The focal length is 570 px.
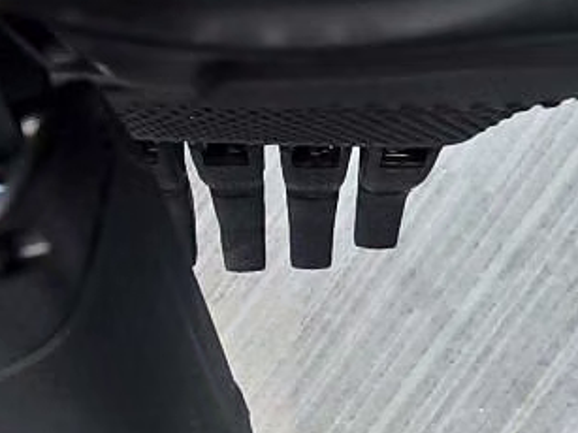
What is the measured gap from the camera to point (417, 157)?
0.473 ft

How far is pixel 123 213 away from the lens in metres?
0.066

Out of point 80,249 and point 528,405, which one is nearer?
point 80,249

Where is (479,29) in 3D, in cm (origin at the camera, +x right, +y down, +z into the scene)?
(2.3, -2.2, 6.7)

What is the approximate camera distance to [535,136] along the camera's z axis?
56.3 cm

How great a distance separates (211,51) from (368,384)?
1.841 ft

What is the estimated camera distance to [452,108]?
8.4 centimetres

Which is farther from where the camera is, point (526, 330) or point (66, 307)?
point (526, 330)

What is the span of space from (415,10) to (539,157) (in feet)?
1.792

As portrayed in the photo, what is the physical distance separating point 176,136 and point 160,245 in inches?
1.14

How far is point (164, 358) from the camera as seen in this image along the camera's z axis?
70mm

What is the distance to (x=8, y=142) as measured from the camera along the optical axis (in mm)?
58

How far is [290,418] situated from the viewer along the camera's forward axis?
62.2 centimetres

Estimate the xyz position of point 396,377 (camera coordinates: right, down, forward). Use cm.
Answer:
(10.9, 16.4, 57.3)

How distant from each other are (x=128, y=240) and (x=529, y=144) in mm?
566

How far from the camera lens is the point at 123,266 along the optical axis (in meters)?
0.065

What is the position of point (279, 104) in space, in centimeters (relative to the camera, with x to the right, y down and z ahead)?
(-0.1, -1.6, 8.1)

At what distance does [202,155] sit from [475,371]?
47.6 centimetres

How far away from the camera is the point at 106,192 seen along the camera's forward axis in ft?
0.210

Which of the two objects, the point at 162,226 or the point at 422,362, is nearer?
the point at 162,226
